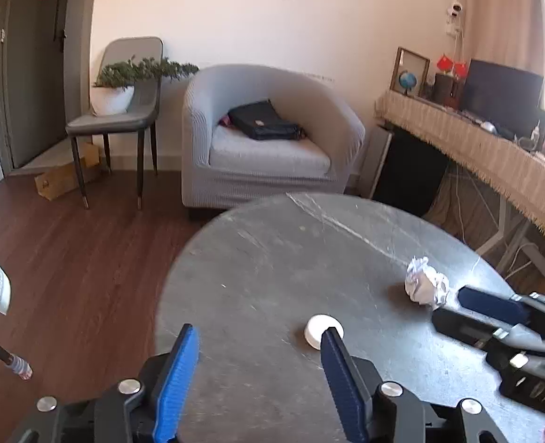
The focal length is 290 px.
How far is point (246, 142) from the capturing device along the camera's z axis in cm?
112.7

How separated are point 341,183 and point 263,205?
33.90 inches

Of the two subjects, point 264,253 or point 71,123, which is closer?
point 264,253

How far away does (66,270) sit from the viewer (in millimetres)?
868

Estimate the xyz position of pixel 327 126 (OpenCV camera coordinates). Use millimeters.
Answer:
(235, -406, 1175)

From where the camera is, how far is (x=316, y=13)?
4.222 feet

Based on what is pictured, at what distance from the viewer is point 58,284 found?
80.4 centimetres

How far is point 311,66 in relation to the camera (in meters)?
1.46

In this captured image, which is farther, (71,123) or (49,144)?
(49,144)

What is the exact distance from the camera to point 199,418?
14.9 cm

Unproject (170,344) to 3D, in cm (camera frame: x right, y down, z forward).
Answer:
(-7.6, 9.1, 19.3)

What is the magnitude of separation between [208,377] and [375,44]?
1.82m

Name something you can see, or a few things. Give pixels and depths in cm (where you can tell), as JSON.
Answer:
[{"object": "small round white cap", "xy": [318, 325]}, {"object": "grey armchair", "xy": [265, 144], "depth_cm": 114.4}, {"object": "crumpled white paper ball", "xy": [426, 281], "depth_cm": 26.3}, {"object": "potted plant", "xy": [119, 88], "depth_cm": 106.5}, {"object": "round grey stone table", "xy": [284, 253], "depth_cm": 31.4}, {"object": "long sideboard", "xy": [519, 173]}]

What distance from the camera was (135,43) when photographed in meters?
1.21

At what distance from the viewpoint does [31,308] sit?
690mm

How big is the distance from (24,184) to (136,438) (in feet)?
6.88

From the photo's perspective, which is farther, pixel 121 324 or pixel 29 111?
pixel 29 111

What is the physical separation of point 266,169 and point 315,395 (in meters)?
0.96
